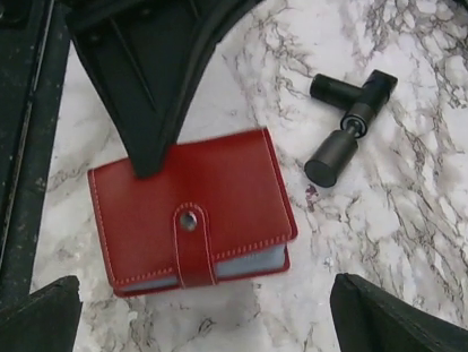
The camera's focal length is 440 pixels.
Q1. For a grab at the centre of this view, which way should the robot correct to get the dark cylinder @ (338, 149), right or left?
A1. right

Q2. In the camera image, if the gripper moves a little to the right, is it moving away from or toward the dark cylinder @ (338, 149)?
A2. toward

